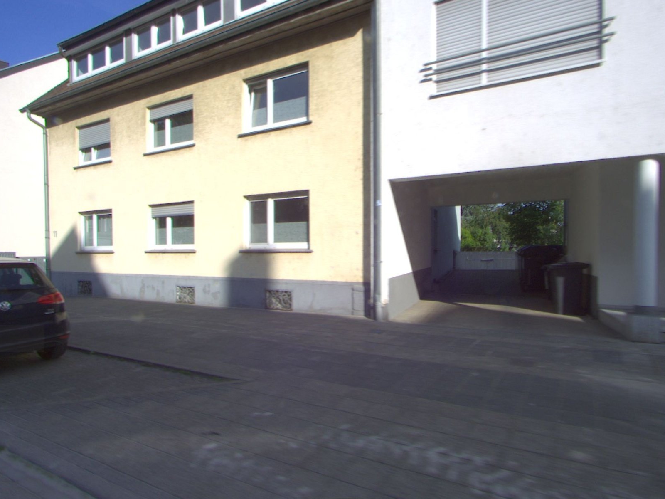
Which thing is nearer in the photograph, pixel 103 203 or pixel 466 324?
pixel 466 324

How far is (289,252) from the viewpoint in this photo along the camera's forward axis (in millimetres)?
9369

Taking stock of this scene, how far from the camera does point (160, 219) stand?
43.5 feet

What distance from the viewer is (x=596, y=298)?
7.95 meters

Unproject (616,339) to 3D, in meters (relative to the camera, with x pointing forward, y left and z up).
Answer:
(6.05, -4.29, -1.30)

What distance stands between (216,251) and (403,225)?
192 inches

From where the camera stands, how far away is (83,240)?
14.1 meters

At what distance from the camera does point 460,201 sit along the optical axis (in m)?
12.2

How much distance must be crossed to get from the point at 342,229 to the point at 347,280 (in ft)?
3.43

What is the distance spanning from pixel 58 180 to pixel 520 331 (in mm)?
15529

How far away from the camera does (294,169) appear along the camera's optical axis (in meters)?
9.28

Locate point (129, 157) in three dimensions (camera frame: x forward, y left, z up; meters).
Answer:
(12.54, 6.13, 2.66)

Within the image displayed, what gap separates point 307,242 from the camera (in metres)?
9.33

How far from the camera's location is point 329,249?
8824 mm

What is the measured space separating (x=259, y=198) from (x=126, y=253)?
17.6 feet

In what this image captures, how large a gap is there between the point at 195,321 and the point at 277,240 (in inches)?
102

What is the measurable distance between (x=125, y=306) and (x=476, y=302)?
359 inches

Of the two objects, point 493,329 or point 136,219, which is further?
point 136,219

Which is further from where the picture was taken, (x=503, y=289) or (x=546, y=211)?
(x=546, y=211)

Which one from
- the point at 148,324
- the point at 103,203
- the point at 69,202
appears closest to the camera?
the point at 148,324

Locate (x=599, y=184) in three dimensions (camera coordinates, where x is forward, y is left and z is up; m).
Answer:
(7.84, -5.19, 1.21)

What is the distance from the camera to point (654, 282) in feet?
18.8

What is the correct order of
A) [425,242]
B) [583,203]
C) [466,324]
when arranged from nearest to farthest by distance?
1. [466,324]
2. [583,203]
3. [425,242]
